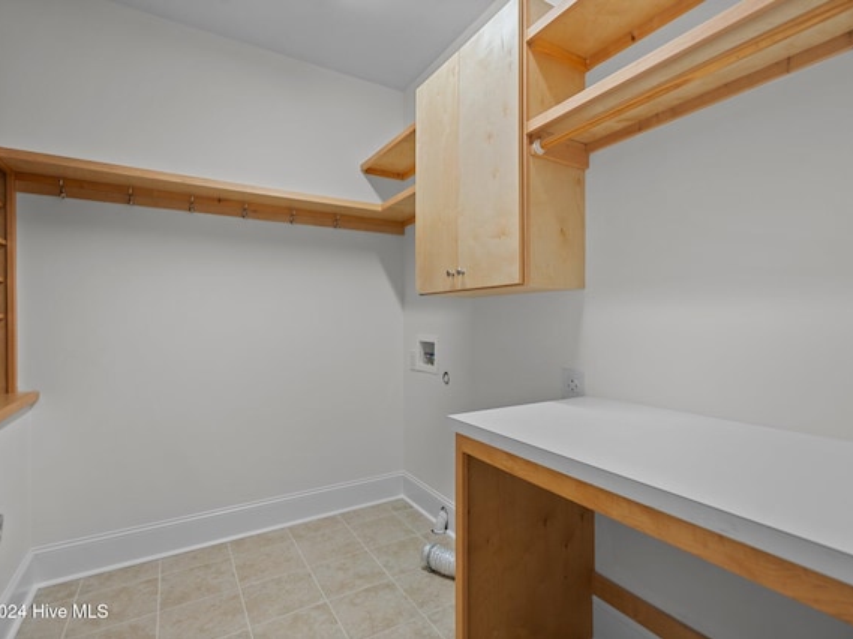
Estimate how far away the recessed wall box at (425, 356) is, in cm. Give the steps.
Endpoints: (425, 336), (425, 372)
Physical size ≈ 22.2 cm
Size in pixels = 372 - 336 = 36 px
Focal length ≈ 440 px
Distance from the camera = focal length × physical size / size in pixels = 440 × 22.2 / 36 = 271.3 cm
